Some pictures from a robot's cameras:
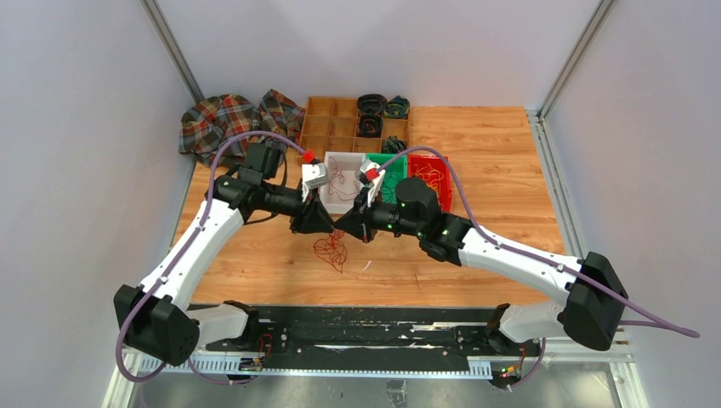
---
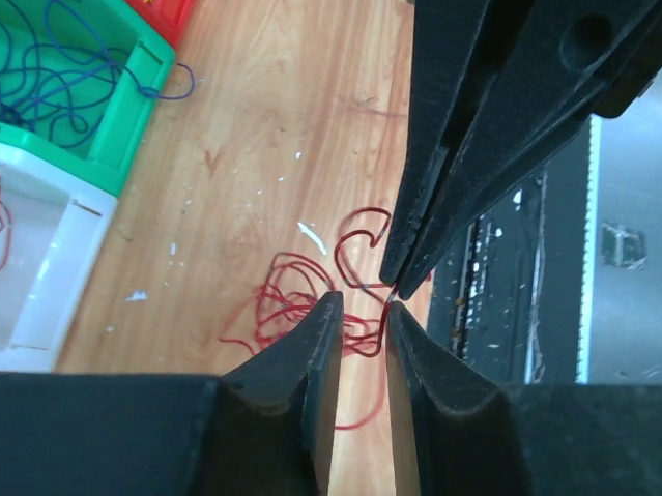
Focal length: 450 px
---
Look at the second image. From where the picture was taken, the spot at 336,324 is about 119 mm away.
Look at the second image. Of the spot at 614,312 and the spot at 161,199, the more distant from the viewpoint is the spot at 614,312.
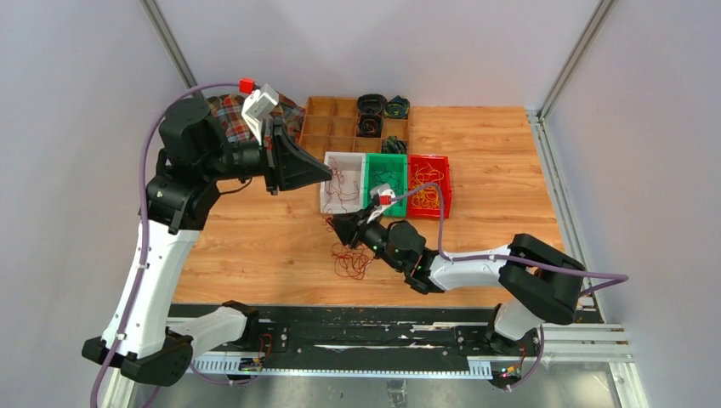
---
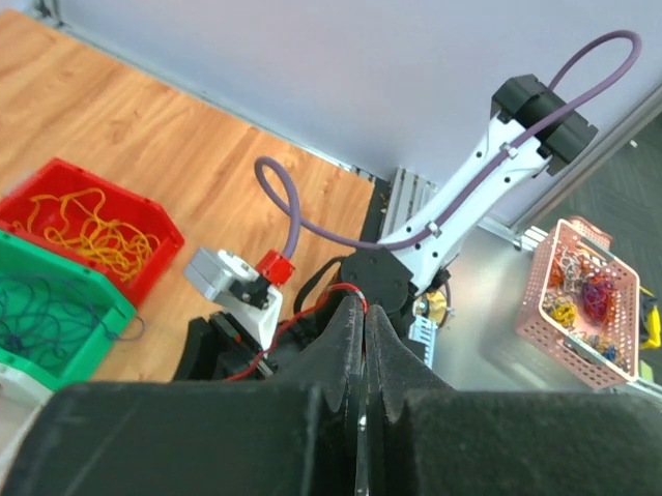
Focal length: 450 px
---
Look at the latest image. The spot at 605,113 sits 751 mm from the camera.
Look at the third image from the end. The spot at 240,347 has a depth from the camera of 341 mm.
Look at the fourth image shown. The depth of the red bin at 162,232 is 619 mm.
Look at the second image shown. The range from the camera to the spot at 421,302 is 380 mm.
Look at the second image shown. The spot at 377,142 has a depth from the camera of 402 mm.
